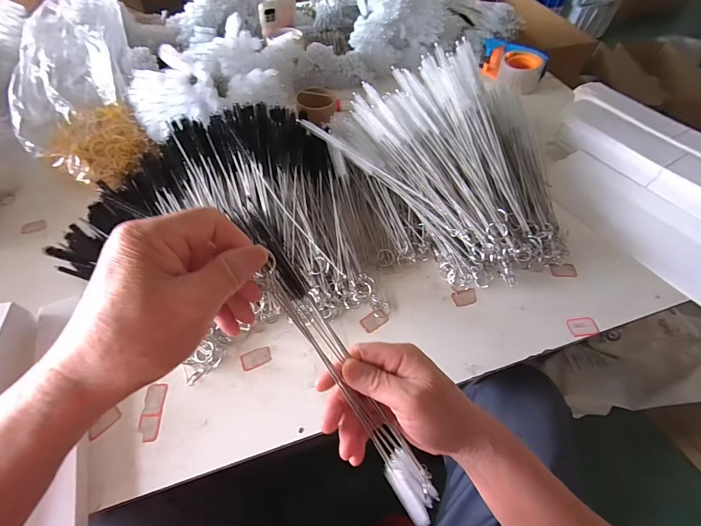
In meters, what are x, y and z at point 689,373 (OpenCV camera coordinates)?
(0.691, 0.226, 0.685)

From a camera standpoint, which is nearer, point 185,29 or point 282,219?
point 282,219

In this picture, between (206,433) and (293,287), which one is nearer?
(206,433)

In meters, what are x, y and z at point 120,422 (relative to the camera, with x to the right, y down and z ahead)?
(-0.258, 0.179, 0.376)

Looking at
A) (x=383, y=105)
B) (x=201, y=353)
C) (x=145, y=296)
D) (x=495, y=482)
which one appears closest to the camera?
(x=145, y=296)

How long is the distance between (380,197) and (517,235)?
0.674 feet

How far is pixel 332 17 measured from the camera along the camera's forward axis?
33.44 inches

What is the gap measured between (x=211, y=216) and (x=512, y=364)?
0.384m

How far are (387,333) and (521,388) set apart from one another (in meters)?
0.185

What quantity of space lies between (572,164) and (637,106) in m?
0.164

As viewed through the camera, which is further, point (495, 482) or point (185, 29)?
point (185, 29)

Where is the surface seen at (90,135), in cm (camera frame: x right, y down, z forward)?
(-41.5, -20.3, 53.5)

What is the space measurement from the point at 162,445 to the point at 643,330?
935mm

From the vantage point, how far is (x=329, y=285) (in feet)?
1.432

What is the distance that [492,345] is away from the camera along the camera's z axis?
431 millimetres

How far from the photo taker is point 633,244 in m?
0.546

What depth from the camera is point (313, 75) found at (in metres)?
0.734

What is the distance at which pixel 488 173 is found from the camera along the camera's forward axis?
0.486m

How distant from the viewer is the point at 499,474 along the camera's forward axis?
10.49 inches

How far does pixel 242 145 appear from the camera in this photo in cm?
47.6

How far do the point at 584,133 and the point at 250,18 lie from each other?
0.771 metres

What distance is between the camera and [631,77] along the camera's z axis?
4.591ft

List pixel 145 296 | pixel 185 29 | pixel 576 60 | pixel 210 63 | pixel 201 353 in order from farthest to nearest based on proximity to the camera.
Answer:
1. pixel 576 60
2. pixel 185 29
3. pixel 210 63
4. pixel 201 353
5. pixel 145 296
